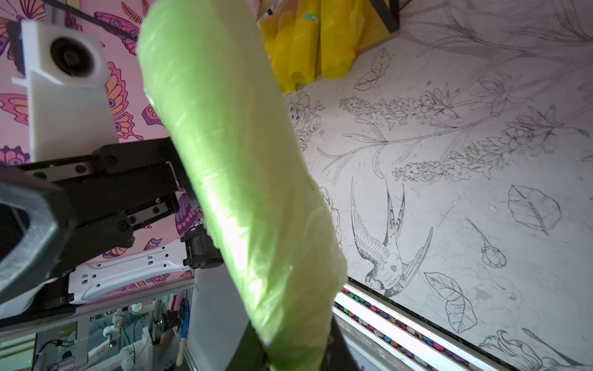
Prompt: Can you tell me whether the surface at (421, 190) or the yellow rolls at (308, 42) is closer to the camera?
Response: the surface at (421, 190)

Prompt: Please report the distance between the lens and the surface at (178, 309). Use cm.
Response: 86.0 centimeters

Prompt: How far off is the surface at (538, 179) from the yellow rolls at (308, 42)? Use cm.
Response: 35.6 centimeters

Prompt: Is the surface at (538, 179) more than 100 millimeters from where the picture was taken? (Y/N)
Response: Y

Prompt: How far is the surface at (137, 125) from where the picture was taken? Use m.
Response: 0.624 meters

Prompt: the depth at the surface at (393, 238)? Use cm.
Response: 30.3 centimeters

